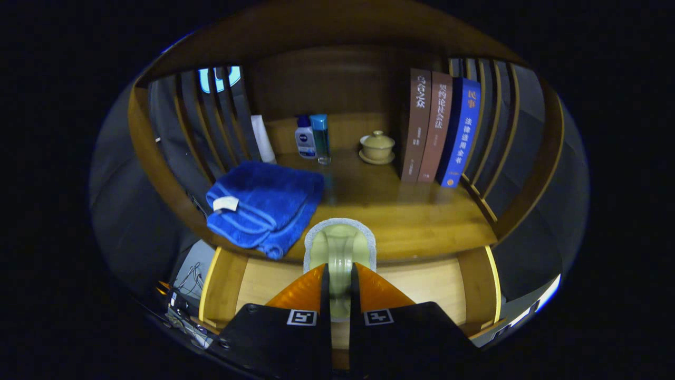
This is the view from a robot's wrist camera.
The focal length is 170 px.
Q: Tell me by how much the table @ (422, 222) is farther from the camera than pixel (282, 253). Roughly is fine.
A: 48 mm
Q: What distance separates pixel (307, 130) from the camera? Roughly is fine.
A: 379 mm
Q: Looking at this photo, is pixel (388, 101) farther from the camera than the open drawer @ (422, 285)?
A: yes
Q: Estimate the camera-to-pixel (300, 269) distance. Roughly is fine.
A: 327 mm
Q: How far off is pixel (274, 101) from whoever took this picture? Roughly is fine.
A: 366 mm
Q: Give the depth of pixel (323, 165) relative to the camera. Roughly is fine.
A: 418 mm
